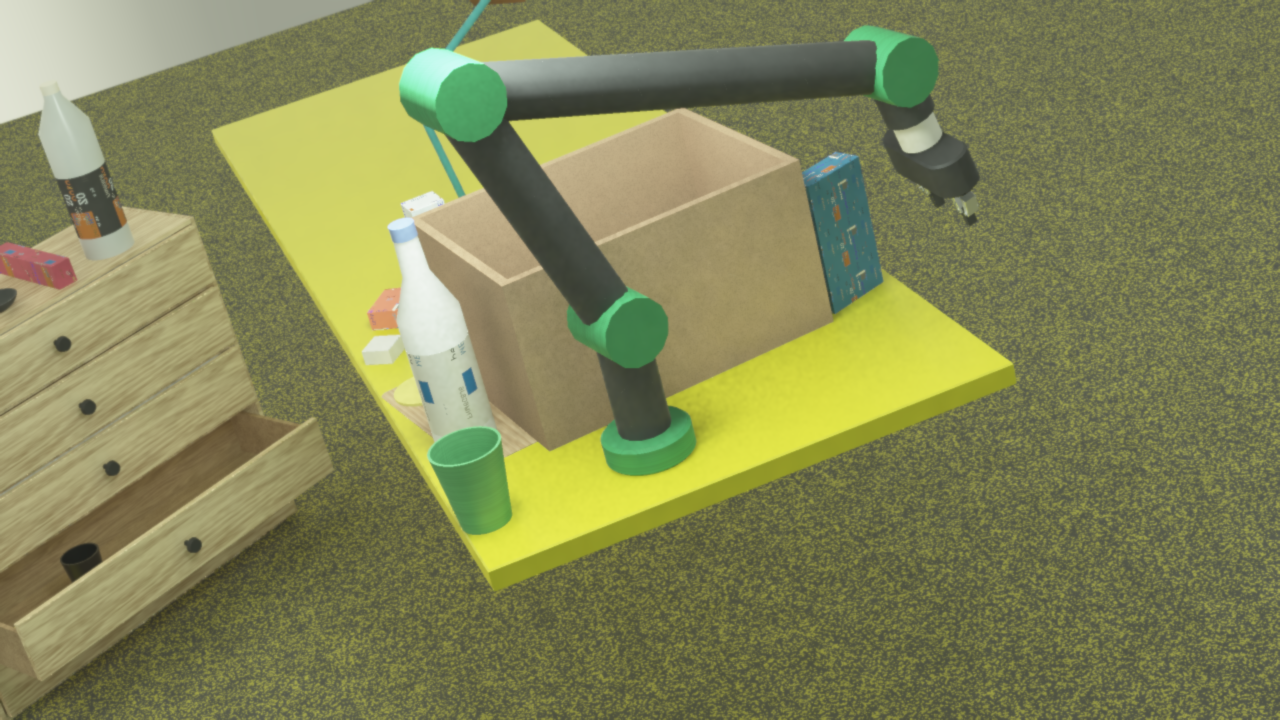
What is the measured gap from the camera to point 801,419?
243.2 centimetres

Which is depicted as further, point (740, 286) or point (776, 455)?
point (740, 286)

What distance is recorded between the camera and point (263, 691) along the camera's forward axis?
3500 millimetres

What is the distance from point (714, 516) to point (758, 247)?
3.891ft

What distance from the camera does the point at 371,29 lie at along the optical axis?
6762mm

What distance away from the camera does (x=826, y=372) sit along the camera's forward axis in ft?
8.263

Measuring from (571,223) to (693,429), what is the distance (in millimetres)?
307

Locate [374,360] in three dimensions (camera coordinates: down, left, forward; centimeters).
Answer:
(0.1, 35.3, 282.5)

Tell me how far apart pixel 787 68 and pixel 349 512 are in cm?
186.7

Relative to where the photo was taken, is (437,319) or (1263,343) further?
(1263,343)

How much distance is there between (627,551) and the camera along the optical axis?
3624 mm

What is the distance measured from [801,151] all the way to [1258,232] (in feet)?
4.080

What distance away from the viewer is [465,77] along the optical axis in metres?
2.137

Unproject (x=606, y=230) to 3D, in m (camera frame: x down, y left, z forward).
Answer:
(-0.169, 0.044, 2.776)

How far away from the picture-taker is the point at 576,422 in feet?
8.221

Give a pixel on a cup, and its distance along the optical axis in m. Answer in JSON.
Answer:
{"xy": [473, 478], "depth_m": 2.325}

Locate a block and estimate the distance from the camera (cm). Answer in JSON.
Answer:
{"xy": [383, 350], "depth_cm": 281.2}

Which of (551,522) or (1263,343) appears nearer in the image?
(551,522)

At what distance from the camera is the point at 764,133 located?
17.020 ft
